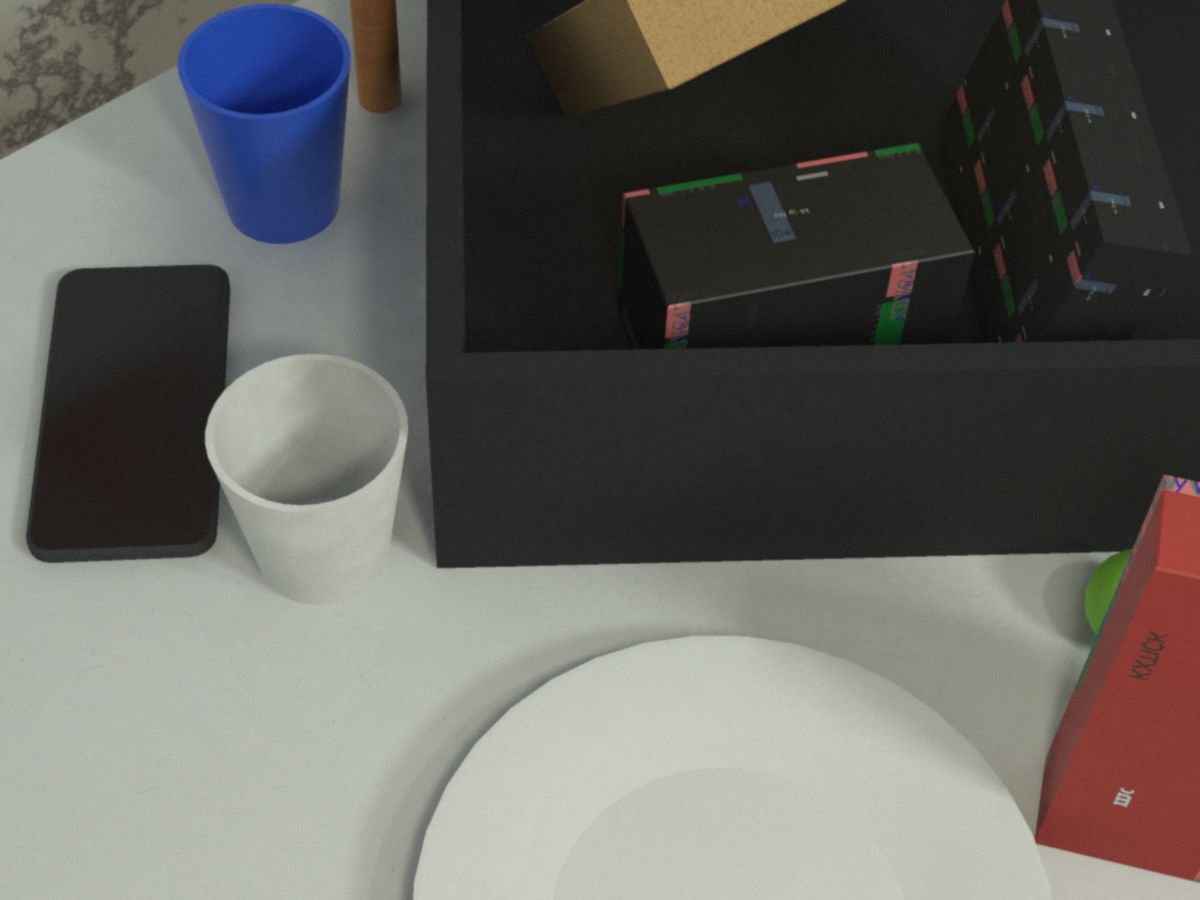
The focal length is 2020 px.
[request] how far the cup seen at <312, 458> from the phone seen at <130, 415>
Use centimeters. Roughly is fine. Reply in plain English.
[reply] It comes to 9 centimeters.
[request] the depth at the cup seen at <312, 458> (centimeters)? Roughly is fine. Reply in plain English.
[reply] Around 82 centimeters.
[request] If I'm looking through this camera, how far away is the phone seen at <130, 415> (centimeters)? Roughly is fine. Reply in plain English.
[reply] 85 centimeters or so.
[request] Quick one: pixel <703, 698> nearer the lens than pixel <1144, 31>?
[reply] yes
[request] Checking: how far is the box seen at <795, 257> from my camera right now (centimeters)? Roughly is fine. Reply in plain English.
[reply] The camera is 83 centimeters from the box seen at <795, 257>.
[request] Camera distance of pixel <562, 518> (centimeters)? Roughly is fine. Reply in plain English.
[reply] 80 centimeters or so.
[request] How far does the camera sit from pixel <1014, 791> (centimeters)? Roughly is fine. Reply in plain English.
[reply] Roughly 77 centimeters from the viewpoint.
